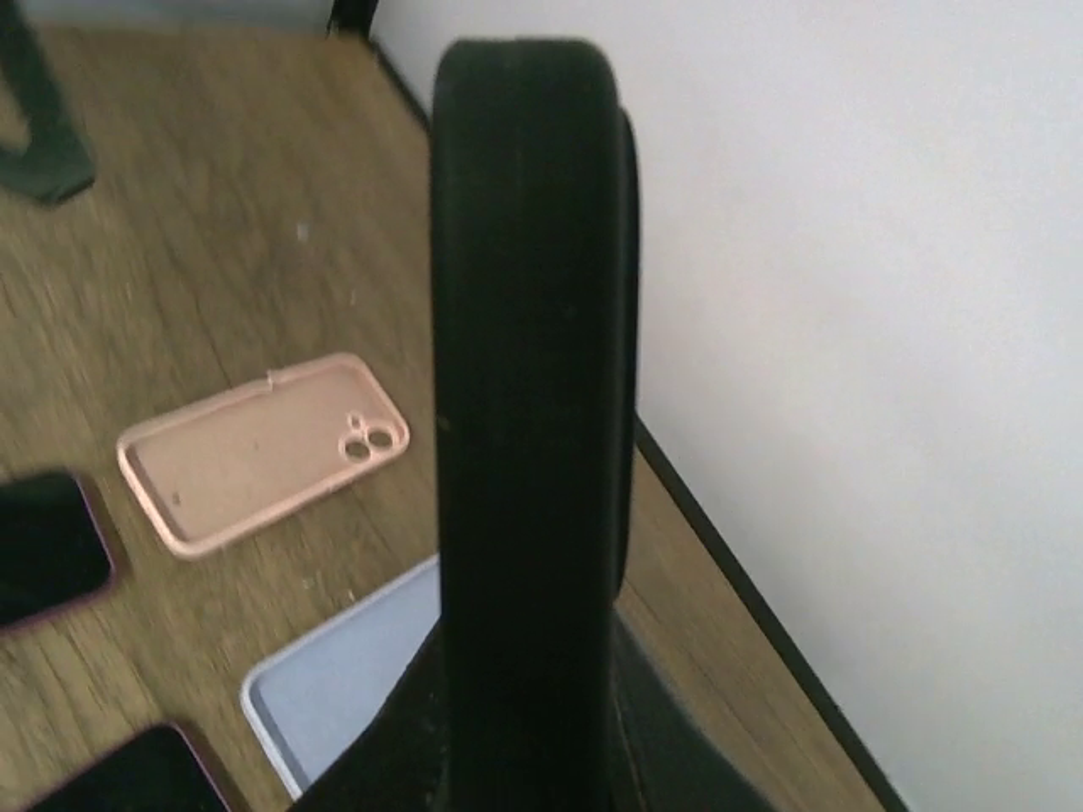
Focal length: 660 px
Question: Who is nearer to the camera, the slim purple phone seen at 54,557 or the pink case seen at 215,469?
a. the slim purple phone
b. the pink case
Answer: a

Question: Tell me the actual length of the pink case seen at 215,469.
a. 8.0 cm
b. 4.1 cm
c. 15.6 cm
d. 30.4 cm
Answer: c

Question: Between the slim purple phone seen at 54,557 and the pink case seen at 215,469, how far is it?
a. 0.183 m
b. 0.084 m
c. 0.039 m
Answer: b

